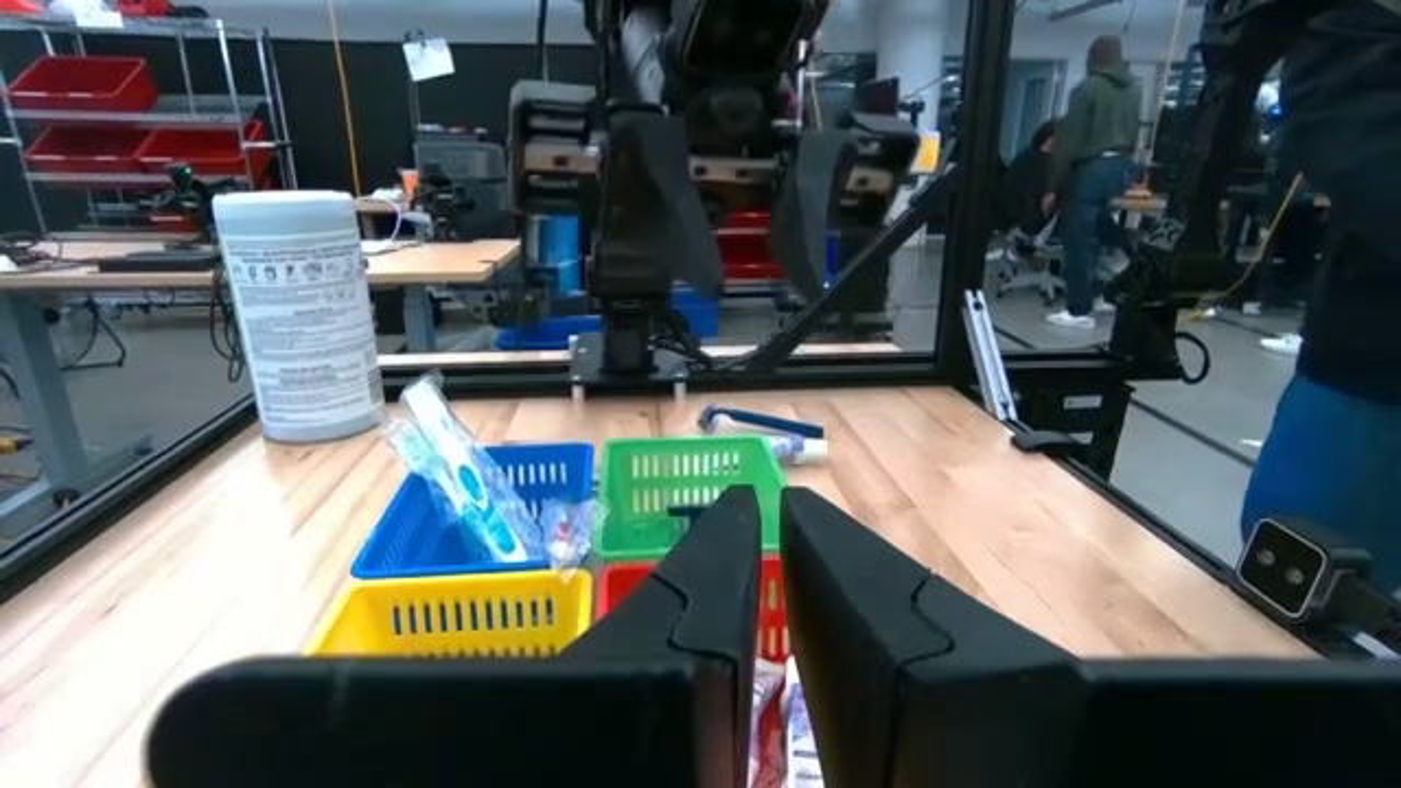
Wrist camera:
### I need the length of the white cylindrical container located at (x=307, y=309).
21.4 centimetres.

### Which is closer to where the photo was taken from, the blue basket located at (x=401, y=539) or the white cylindrical container located at (x=307, y=309)?
The blue basket.

### How much distance separates the camera from the packaged toothbrush located at (x=456, y=462)?
42.2 centimetres.

